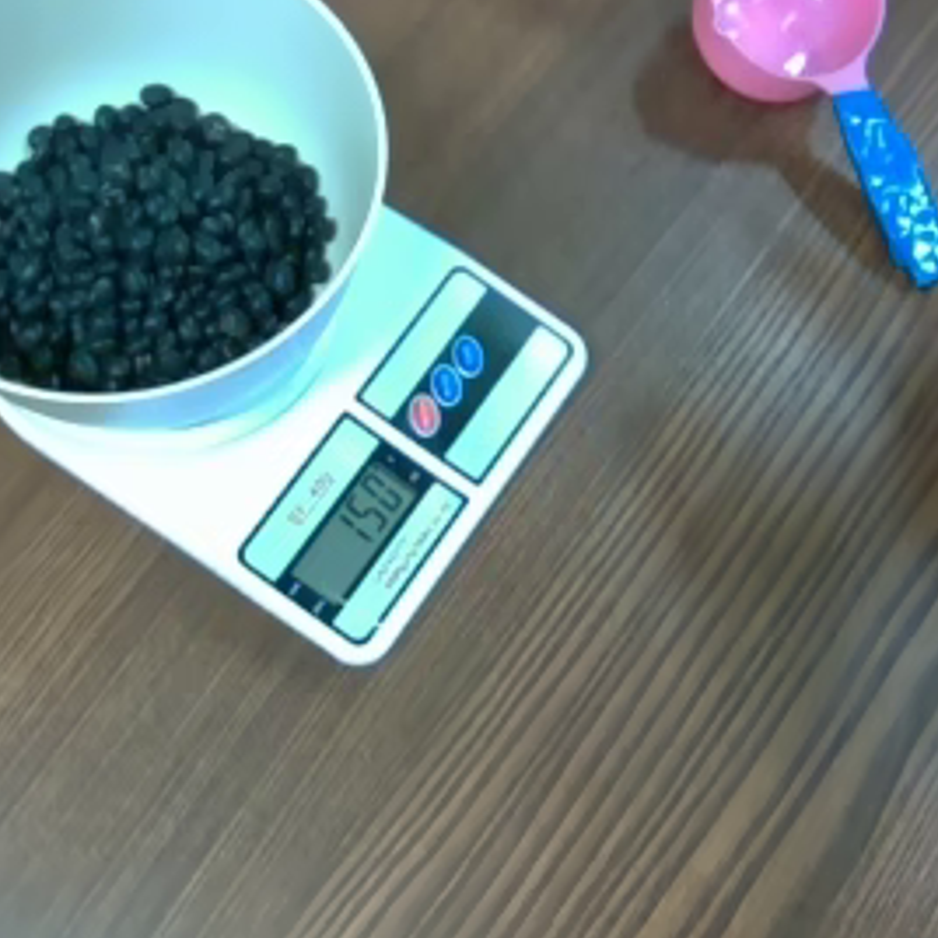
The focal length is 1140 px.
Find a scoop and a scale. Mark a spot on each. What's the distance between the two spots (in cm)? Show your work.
Scoop: at (785, 15), depth ≈ 43.9 cm
Scale: at (327, 495), depth ≈ 40.5 cm
Gap in the image plane ≈ 25.9 cm
Depth gap = 43.9 − 40.5 = 3.4 cm
Total distance = √(gap in the image plane² + depth gap²) = √(25.9² + 3.4²) = 26.1 cm
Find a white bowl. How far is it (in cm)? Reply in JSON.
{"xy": [40, 40], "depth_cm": 38.8}
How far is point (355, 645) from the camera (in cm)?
39.6
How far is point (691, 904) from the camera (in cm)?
39.4
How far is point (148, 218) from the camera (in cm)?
38.5
